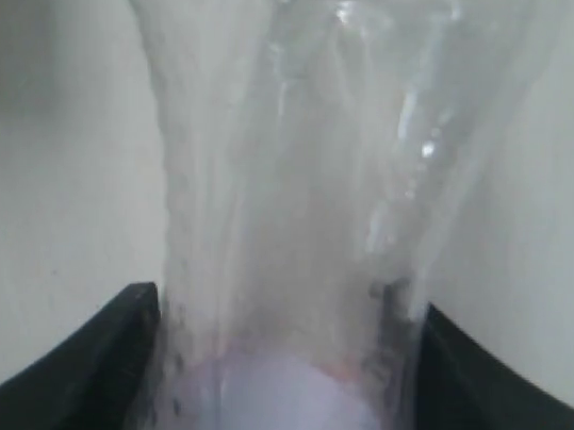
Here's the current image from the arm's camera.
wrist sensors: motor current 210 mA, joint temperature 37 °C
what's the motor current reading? the motor current is 210 mA.
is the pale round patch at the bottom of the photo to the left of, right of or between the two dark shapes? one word between
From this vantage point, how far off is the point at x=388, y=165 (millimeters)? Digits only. 113
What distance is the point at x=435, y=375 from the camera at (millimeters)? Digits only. 89
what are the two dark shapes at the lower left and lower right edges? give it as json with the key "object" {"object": "gripper fingers"}
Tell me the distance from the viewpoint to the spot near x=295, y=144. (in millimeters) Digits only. 113
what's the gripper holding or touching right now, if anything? it seems to be holding something clear and shiny that looks like plastic.
